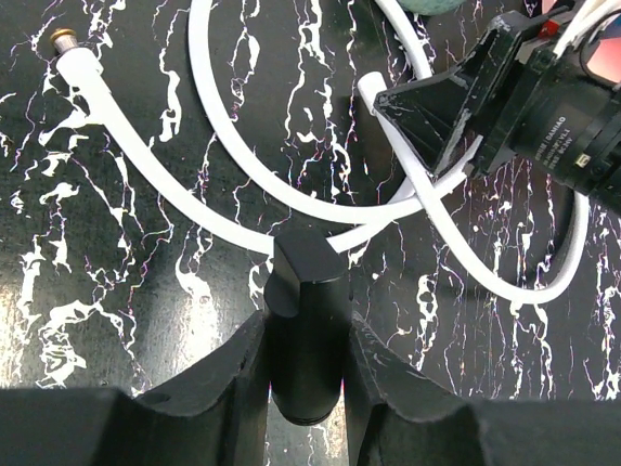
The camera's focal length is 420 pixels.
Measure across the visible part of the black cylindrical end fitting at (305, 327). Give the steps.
Physical span ~ 2.3 cm
Edge pixels: (266, 327), (349, 327)
Span in the image = 349 - 266 = 83 px
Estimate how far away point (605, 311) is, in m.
0.535
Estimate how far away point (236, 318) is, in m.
0.315
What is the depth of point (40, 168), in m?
0.262
